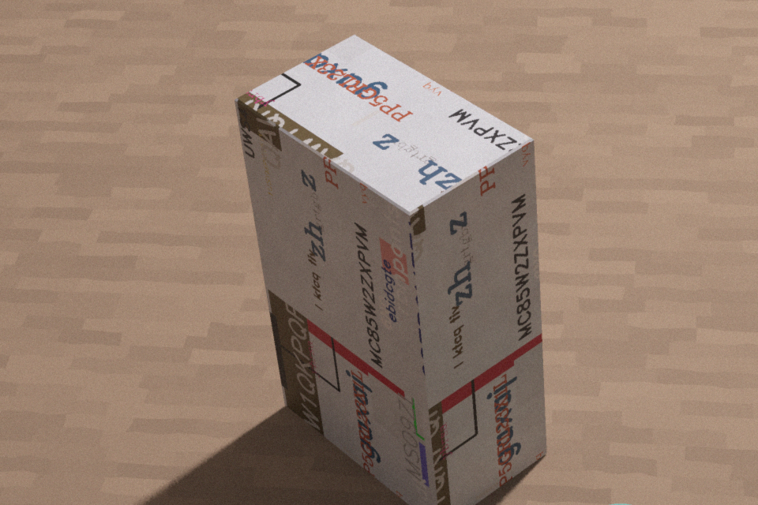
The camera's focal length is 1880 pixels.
In camera coordinates, the box seen at (399, 271) has a depth of sixty-nine centimetres.
The spot at pixel (323, 280) lies at roughly seventy-five centimetres from the camera.
The range from the camera to the spot at pixel (239, 204) is ninety-six centimetres.
For the spot at pixel (596, 369) versus the spot at pixel (625, 80), the deeper object is the spot at pixel (625, 80).
Seen from the camera, the spot at pixel (160, 137) lies at a depth of one hundred one centimetres.
Depth comparison of the spot at pixel (121, 84) and the spot at pixel (440, 313): the farther is the spot at pixel (121, 84).
The estimated distance from the box seen at (399, 271) to the spot at pixel (121, 84) is forty centimetres.
